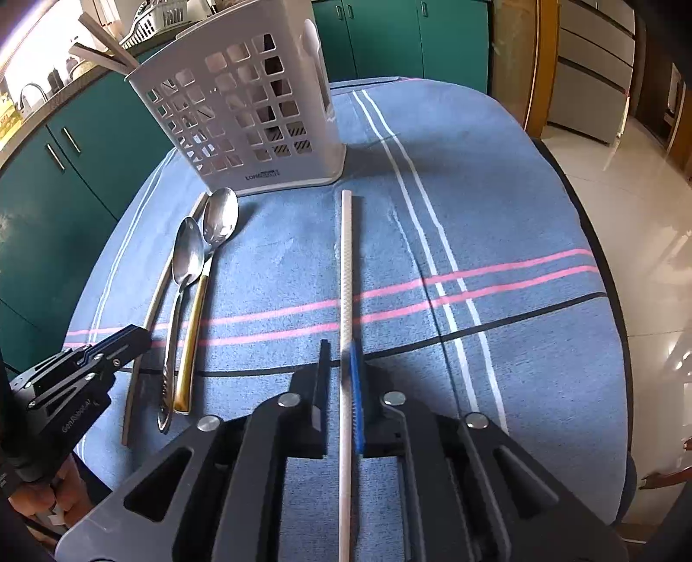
Operator: How far away does the point at (x=148, y=240) sit from the point where this was shot, in m? Answer in JSON.
Robot: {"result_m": 0.229}
Operator: Quick one: depth of the point at (x=271, y=242), in m? Answer in JSON.
Robot: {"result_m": 0.188}
Operator: The point at (x=544, y=180) or the point at (x=376, y=461), farther from camera? Answer in JSON.
Robot: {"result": "point at (x=544, y=180)"}
